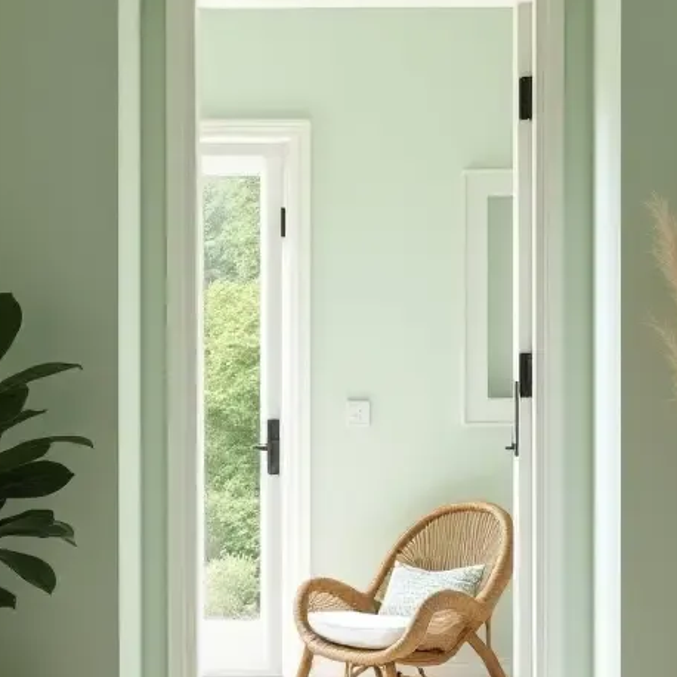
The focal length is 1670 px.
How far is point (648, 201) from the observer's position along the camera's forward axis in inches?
146

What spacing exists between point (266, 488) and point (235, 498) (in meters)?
0.14

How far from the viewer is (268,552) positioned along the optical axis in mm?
6176

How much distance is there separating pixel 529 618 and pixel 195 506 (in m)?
0.89

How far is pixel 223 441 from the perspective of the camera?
627cm

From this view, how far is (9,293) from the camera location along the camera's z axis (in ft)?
12.0

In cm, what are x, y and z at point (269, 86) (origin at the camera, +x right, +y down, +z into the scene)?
(-25, -93, 616)

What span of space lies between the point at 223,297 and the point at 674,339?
9.31ft

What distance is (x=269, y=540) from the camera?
618cm

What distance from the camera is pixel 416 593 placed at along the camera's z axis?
559 centimetres

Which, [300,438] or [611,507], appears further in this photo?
[300,438]

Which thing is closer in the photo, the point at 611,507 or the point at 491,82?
the point at 611,507

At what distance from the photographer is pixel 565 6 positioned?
13.4 feet

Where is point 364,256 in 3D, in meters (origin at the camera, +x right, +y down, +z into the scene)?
(0.10, -0.30, 6.15)

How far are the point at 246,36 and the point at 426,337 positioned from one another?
1290 millimetres

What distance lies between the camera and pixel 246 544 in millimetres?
6228

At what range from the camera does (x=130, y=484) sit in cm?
386

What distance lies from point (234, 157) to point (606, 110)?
2.51 metres

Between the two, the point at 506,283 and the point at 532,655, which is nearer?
the point at 532,655

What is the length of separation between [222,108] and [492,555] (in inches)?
74.6

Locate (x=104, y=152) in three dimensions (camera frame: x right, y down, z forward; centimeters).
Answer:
(-52, -41, 374)
